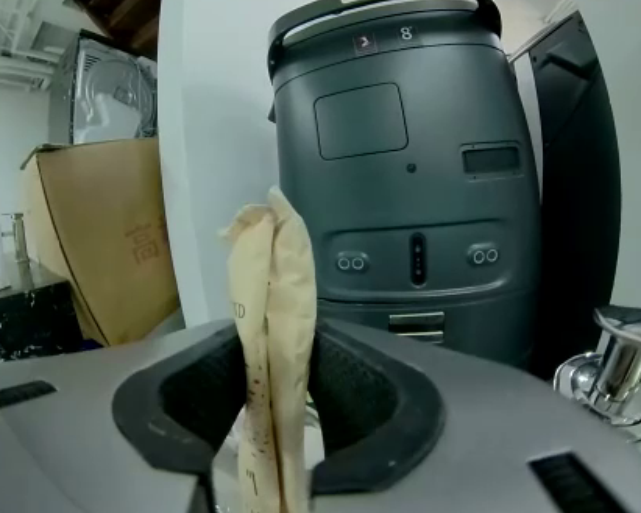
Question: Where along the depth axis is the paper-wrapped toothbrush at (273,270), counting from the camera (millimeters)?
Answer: 89 mm

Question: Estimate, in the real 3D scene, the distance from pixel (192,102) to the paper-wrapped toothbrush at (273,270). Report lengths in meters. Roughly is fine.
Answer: 0.52 m

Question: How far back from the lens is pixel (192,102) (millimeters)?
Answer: 389 mm

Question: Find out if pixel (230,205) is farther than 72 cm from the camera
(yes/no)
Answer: no

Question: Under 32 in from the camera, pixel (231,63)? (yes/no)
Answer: yes

